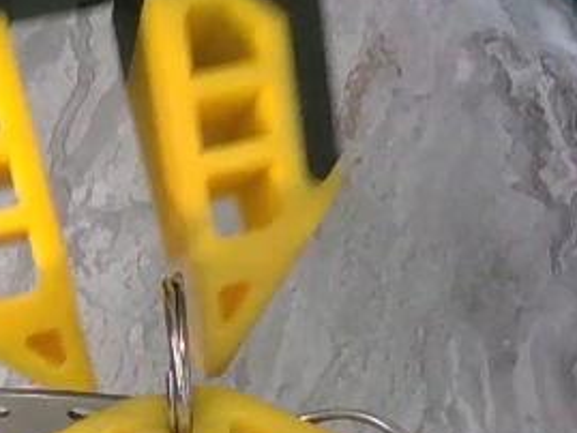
[request] Determine the distance from the spot at pixel (541,76) to the spot at pixel (86,429). In cm, please. Digits only.
[reply] 35.4
[request] Tell which is farther away: the spot at pixel (91,125) or the spot at pixel (86,429).
[reply] spot at pixel (91,125)
[request] Next: depth of the spot at pixel (99,307) minus depth of the spot at pixel (206,230). In cm, please. Digits only.
[reply] 15.7
[request] What's the distance from my viewpoint to the spot at pixel (541,76) in cm? Digits only.
[reply] 39.9
